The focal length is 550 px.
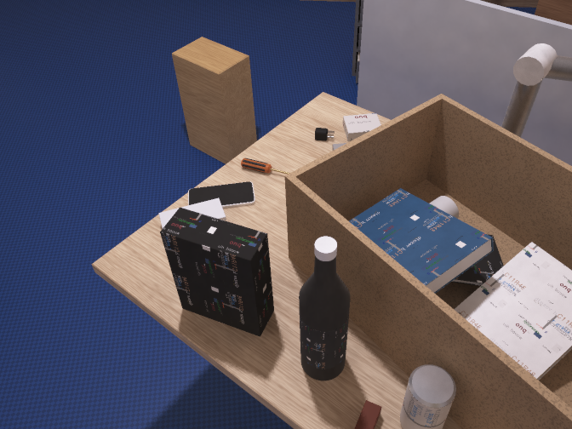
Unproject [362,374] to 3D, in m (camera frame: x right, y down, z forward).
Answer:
(0.128, 0.269, 0.918)

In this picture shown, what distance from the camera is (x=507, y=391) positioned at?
0.704 metres

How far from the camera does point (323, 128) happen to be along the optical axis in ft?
4.443

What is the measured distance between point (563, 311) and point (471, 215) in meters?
0.309

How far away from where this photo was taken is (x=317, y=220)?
0.925 m

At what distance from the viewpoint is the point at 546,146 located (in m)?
1.397

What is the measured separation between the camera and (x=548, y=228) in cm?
102.5

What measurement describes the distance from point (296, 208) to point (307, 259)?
0.114 metres

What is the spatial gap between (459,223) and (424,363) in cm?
26.1

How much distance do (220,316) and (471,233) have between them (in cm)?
46.6

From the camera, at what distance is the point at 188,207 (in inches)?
45.89

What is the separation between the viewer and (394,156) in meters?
1.107

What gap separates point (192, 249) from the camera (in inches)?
34.26

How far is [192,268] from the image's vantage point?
91.0 cm

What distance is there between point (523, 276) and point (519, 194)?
17.4cm

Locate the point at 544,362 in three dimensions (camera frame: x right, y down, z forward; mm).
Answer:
(412, 236, 867)

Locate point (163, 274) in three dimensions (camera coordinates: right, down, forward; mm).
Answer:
(-242, 119, 1085)

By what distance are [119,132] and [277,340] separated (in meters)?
1.769
